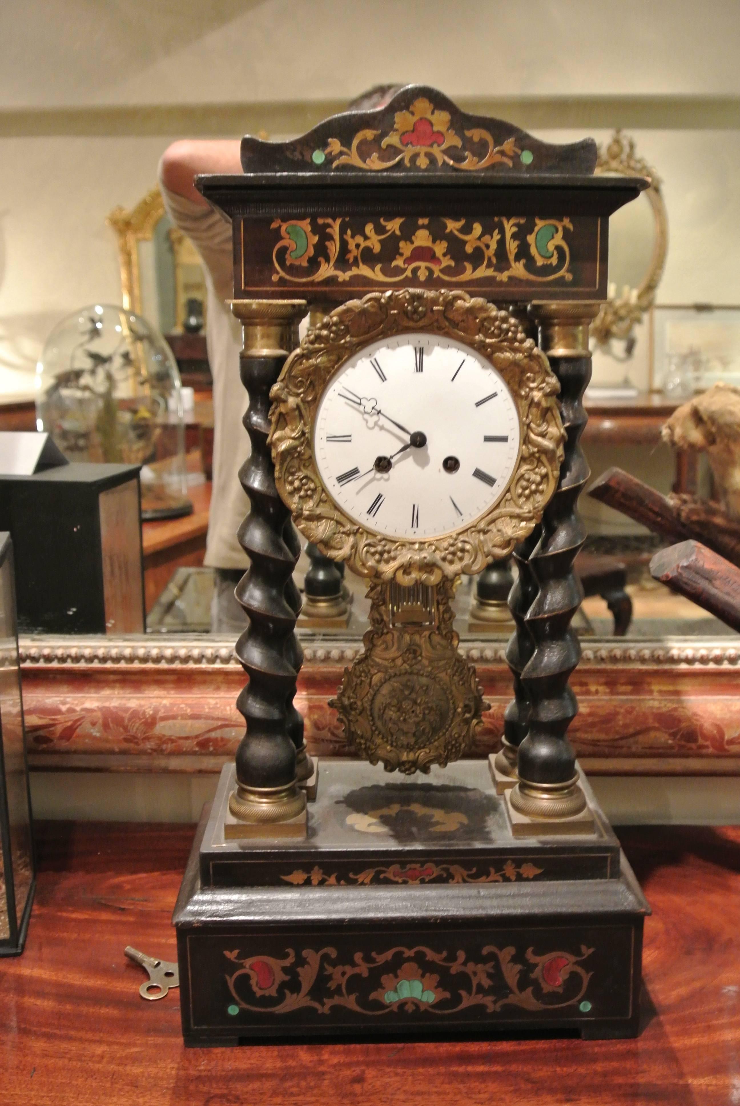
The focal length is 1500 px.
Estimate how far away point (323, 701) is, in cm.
99.2
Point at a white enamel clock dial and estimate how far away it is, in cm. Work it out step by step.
Location: (417, 437)
Edges: (333, 497), (499, 375)
Span in the image = sqrt((499 - 333)^2 + (497 - 375)^2) = 206 px
Real span ≈ 10.7 cm
Distance from the camera = focal length * real span / span in the image = 1500 * 10.7 / 206 = 77.9 cm
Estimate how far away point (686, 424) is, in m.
0.95
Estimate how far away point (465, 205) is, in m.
0.77
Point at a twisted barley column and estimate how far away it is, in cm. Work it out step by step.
Location: (269, 587)
Edges: (260, 300), (269, 822)
Span in the image = sqrt((269 - 260)^2 + (822 - 300)^2) = 522 px
Real span ≈ 28.0 cm
Distance from the camera = focal length * real span / span in the image = 1500 * 28.0 / 522 = 80.5 cm
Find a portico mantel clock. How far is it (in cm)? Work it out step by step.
Location: (413, 510)
Edges: (406, 1028), (419, 92)
Span in the image = sqrt((419 - 406)^2 + (1028 - 92)^2) = 936 px
Real span ≈ 49.9 cm
Distance from the camera = focal length * real span / span in the image = 1500 * 49.9 / 936 = 80.0 cm
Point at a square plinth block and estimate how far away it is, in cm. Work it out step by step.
Location: (406, 918)
Edges: (174, 918), (642, 918)
Span in the image = 642 - 174 = 468 px
Real span ≈ 25.3 cm
Distance from the camera = focal length * real span / span in the image = 1500 * 25.3 / 468 = 81.1 cm
